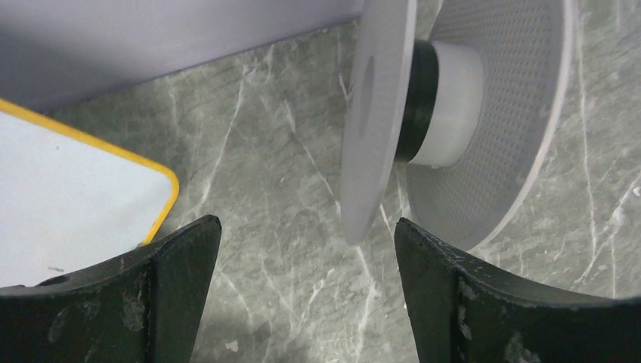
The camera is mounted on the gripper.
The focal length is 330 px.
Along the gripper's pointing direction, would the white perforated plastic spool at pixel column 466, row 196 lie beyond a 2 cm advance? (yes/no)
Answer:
yes
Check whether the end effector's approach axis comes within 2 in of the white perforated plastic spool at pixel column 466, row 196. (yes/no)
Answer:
no
